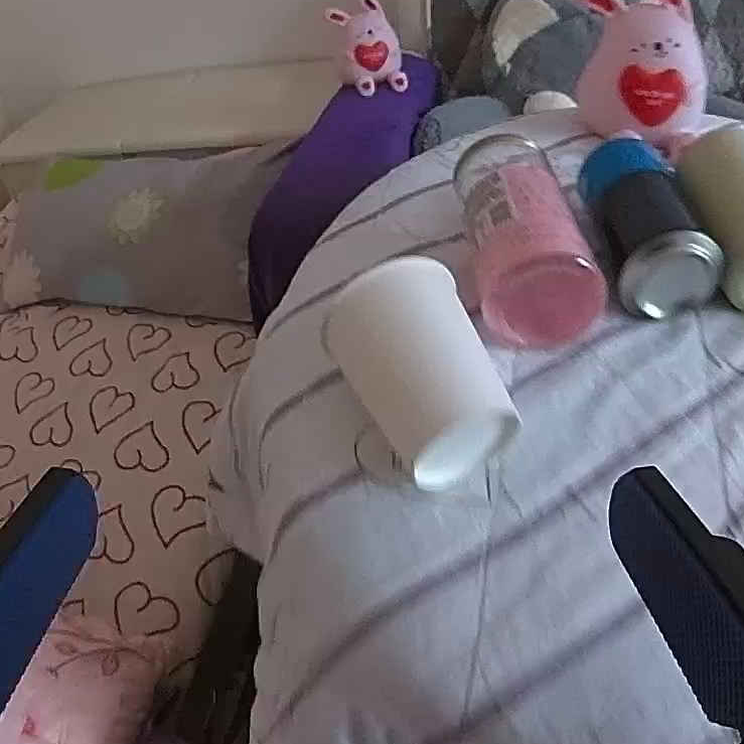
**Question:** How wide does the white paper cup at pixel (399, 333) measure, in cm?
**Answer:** 5.9

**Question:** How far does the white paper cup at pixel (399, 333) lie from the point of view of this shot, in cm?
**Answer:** 26.9

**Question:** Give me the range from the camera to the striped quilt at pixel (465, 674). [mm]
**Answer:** 206

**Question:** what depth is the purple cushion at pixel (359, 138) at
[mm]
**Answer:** 866

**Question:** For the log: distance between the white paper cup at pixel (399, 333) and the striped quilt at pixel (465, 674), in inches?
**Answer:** 5.8

